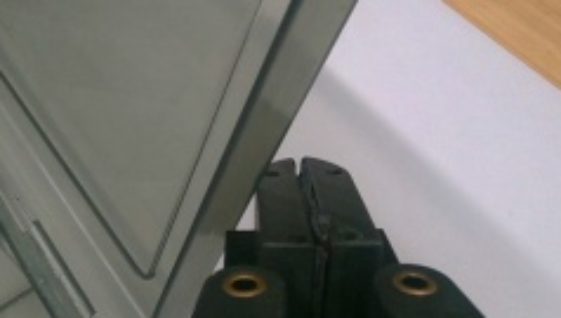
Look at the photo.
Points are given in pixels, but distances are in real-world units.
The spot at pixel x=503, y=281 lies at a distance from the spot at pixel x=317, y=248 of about 0.13 m.
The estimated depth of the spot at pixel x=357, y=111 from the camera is 0.22 m.
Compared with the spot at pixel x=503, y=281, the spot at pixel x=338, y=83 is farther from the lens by 0.04 m.
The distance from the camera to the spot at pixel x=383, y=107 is 0.22 m.
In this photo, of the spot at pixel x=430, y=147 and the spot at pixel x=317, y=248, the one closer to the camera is the spot at pixel x=317, y=248.
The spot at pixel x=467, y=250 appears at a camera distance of 0.19 m.
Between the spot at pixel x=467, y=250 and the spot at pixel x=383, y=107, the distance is 0.07 m.
